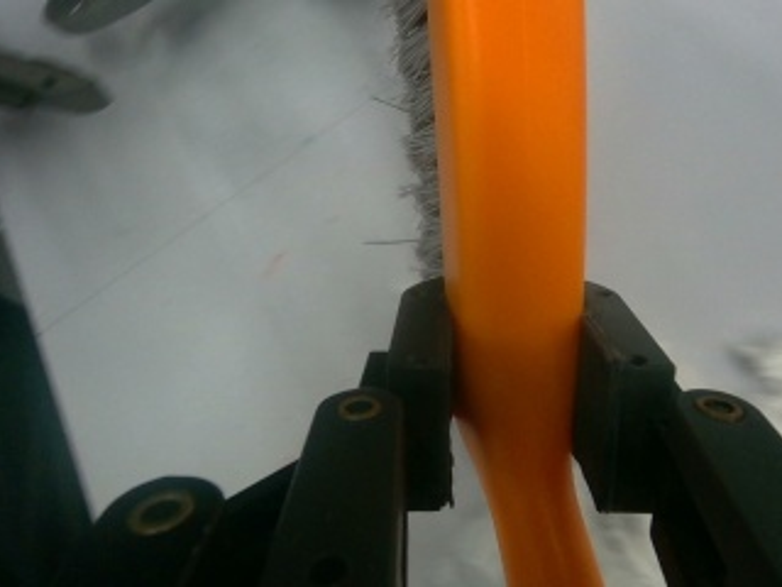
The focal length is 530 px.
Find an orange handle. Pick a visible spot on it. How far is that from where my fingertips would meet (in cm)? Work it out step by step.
Where the fingertips would meet: at (500, 334), depth ~ 11.2 cm
Orange handle: at (507, 42), depth ~ 7.7 cm
Forward = object depth - fingertip depth = 7.7 - 11.2 = -3.5 cm
Right of the fingertips ~ -0.2 cm
Down from the fingertips ~ -4.5 cm
Total distance = sqrt(forward**2 + right**2 + down**2) = sqrt((-3.5)**2 + (-0.2)**2 + (-4.5)**2) = 5.7 cm
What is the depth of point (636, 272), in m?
0.184
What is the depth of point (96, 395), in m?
0.228
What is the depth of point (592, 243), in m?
0.191
